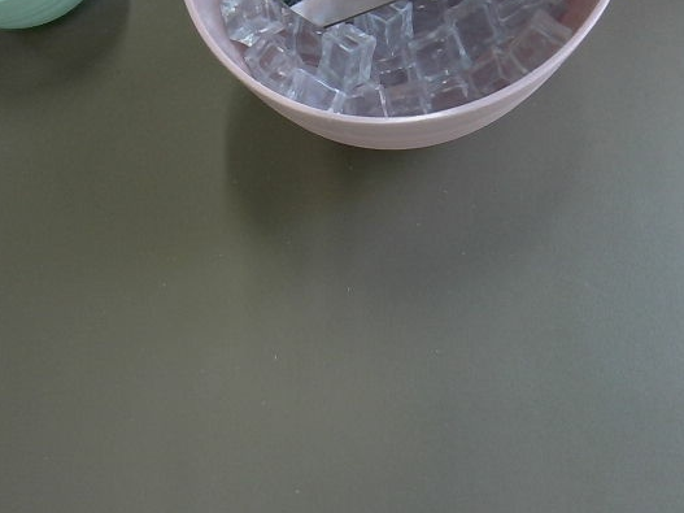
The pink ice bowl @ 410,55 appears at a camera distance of twelve inches.
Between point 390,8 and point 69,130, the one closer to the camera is point 390,8.
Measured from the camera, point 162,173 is fourteen inches away.
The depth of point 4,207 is fourteen inches.
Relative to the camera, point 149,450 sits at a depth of thirteen inches.
